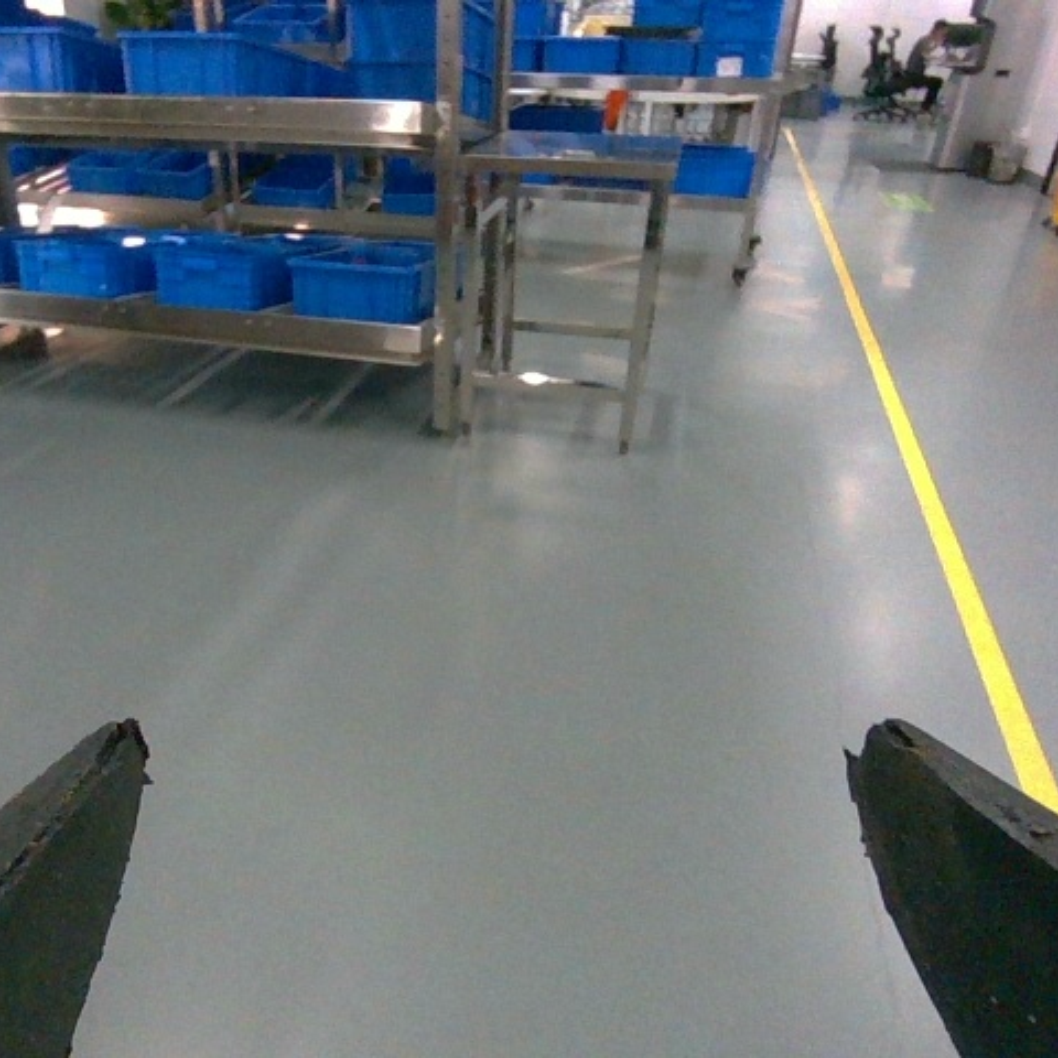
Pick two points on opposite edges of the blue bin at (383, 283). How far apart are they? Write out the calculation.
Physical size ≈ 39.0 cm
Opposite edges: (294, 283), (435, 283)
Size in pixels = 435 - 294 = 141 px
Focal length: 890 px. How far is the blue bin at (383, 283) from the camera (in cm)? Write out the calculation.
Depth = focal length * physical size / size in pixels = 890 * 39.0 / 141 = 246.2 cm
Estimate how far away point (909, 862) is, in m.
0.090
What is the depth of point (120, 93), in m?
2.292
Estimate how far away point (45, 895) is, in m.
0.077
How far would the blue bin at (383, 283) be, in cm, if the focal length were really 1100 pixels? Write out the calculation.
Depth = focal length * physical size / size in pixels = 1100 * 39.0 / 141 = 304.3 cm
